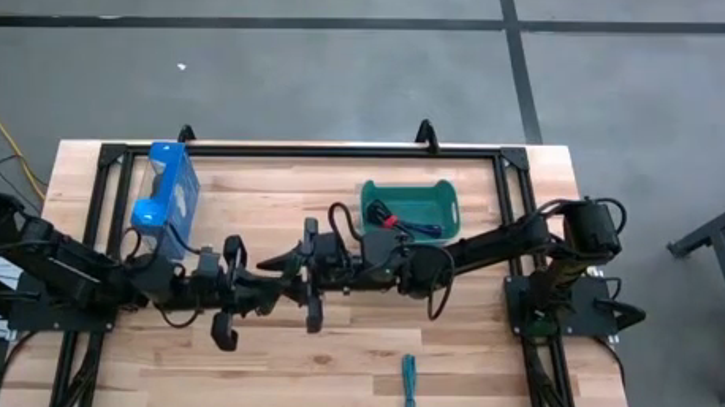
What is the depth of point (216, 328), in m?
0.737
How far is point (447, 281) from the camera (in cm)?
77.0
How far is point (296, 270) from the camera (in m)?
0.813
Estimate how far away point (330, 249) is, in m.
0.713
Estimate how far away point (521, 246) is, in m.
0.685
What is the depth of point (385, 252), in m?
0.697
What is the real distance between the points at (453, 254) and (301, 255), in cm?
22.7
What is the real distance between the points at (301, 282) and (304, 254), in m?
0.058
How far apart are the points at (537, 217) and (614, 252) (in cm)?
10.9
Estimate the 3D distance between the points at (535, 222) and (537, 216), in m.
0.010
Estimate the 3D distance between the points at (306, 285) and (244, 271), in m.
0.111
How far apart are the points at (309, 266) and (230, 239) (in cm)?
14.6
